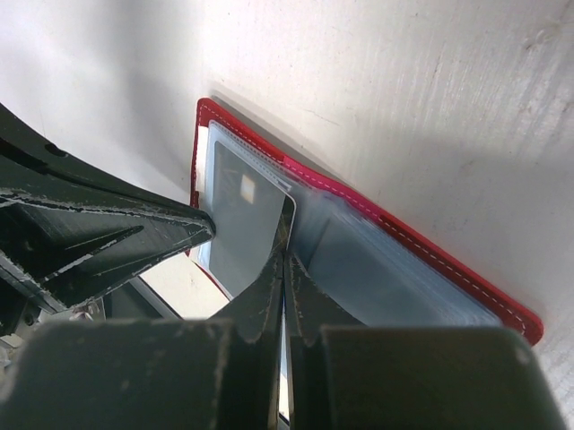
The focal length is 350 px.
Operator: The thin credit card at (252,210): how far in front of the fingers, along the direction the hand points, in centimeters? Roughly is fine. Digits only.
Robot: 3
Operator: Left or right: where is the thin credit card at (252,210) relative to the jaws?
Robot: left
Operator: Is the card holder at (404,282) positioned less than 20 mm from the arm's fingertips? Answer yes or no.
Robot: No
